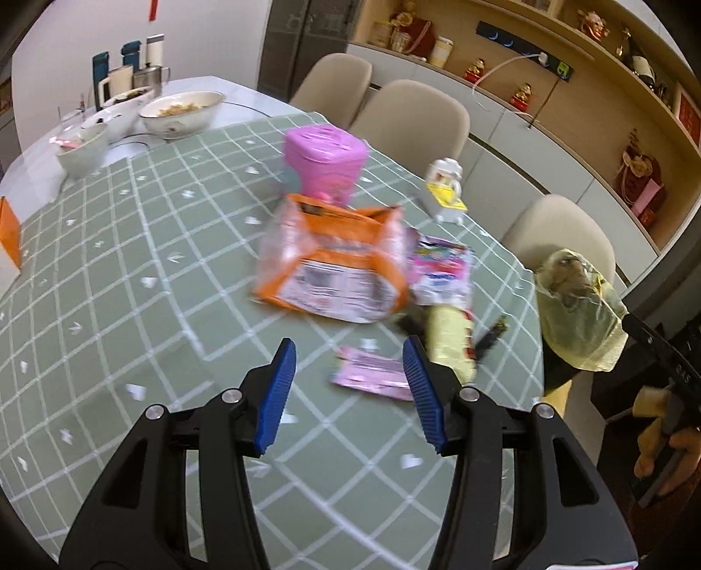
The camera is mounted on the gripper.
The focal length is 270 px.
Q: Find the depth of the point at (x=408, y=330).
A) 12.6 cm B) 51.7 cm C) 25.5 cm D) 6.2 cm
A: C) 25.5 cm
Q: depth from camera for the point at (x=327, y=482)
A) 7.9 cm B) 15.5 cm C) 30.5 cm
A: B) 15.5 cm
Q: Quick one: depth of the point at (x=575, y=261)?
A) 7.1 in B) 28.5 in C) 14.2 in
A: C) 14.2 in
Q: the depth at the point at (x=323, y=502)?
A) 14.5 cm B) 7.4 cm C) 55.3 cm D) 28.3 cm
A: A) 14.5 cm
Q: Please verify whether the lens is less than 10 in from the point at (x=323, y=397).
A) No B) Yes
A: B) Yes
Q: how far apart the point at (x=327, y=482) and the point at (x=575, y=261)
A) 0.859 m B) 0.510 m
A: B) 0.510 m
